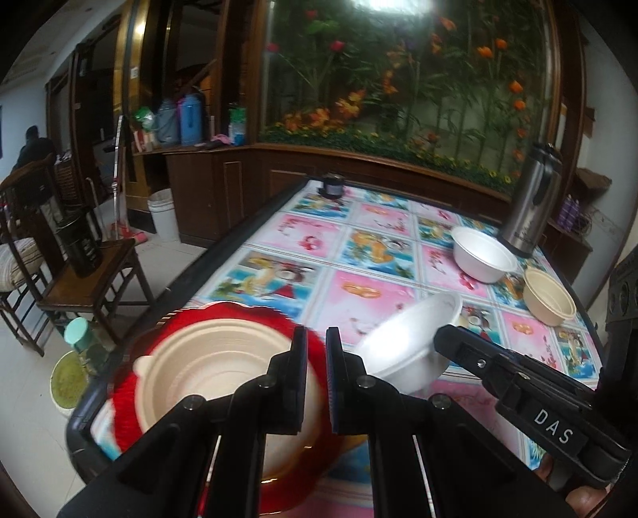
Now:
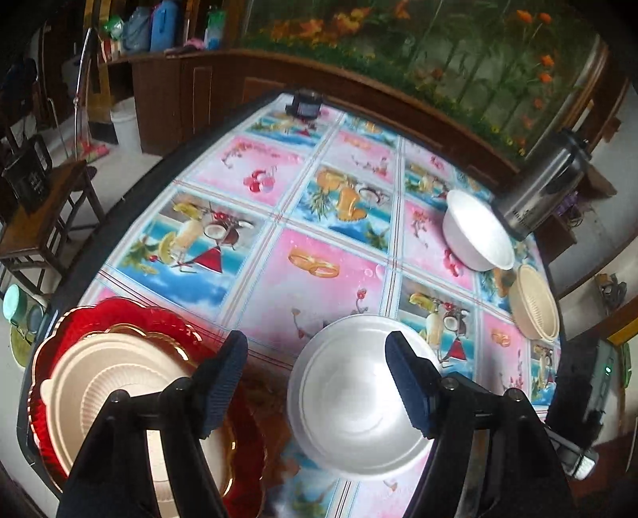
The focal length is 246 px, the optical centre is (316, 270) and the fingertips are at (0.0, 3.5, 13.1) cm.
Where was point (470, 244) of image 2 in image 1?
[476, 259]
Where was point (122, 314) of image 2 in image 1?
[230, 312]
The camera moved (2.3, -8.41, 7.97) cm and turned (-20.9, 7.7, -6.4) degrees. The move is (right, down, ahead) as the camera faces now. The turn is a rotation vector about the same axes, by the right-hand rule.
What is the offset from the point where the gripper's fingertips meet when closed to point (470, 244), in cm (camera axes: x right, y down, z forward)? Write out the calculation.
In image 1: (476, 259)
Lens distortion: too large to triangulate
Depth by eye ~ 26.9 cm
Right of the camera ~ 19.8 cm
Down from the camera ~ -3.3 cm
Offset = (right, down, depth) - fingertips = (19.8, -3.3, 26.9) - (0.0, 3.5, 13.1) = (19.8, -6.8, 13.8) cm
Between the fingers? no
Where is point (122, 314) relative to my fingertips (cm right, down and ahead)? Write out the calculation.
In image 1: (230, 312)
Lens distortion: too large to triangulate
Depth by eye ~ 13.7 cm
Right of the camera ~ -14.2 cm
Down from the camera ~ 3.3 cm
Offset = (right, down, depth) - fingertips = (-14.2, 3.3, 13.7) - (0.0, 3.5, 13.1) = (-14.2, -0.2, 0.6) cm
Between the fingers? no
